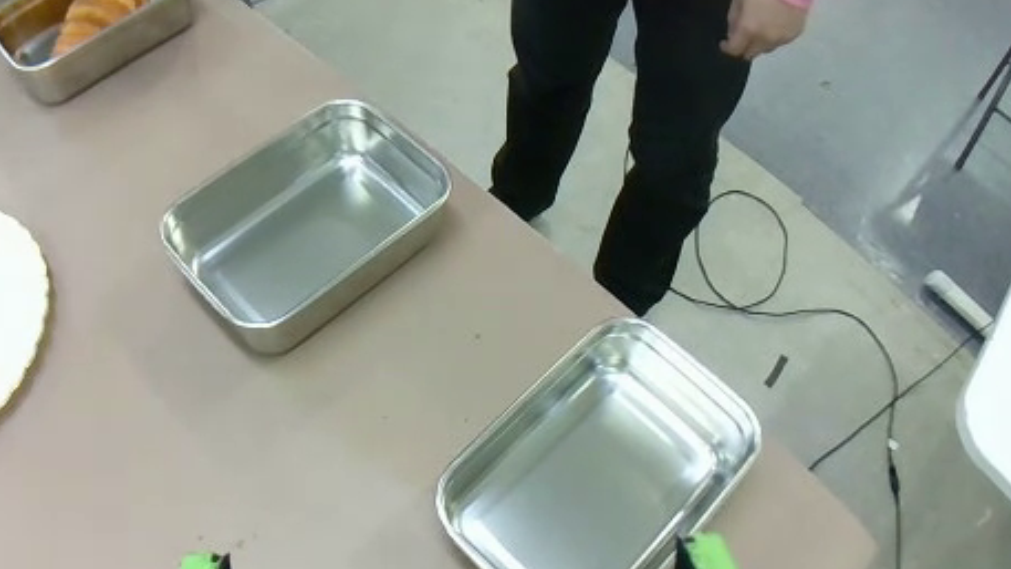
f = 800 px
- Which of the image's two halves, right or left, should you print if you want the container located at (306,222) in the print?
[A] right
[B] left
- [B] left
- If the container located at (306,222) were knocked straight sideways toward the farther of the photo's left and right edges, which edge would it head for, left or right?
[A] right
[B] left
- [A] right
